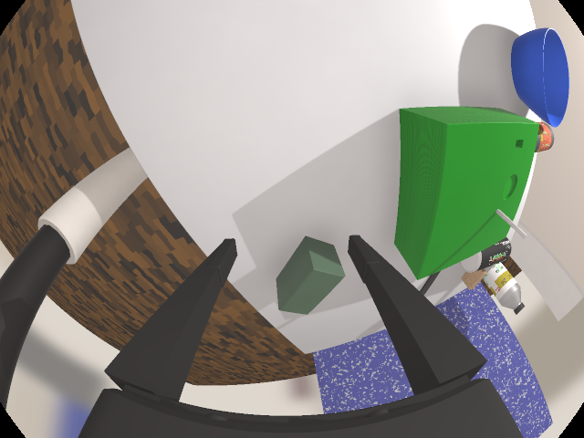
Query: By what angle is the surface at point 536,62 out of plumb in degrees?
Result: 9
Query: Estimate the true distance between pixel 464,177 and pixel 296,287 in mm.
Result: 187
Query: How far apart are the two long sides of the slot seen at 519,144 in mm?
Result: 10
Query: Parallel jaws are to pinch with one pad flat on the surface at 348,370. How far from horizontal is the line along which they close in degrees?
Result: 0
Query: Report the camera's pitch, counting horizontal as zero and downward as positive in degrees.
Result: 55
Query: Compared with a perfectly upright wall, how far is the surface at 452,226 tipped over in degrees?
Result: 90
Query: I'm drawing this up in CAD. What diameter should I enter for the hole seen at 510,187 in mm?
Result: 32
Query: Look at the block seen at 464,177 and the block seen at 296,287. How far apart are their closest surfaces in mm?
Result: 81
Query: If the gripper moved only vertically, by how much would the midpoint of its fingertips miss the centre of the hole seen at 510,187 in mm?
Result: 246
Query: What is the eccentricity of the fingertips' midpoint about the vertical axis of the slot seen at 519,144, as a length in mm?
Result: 246
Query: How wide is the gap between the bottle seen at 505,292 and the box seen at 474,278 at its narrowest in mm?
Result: 76
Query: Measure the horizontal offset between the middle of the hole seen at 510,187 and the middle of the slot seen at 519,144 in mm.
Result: 51
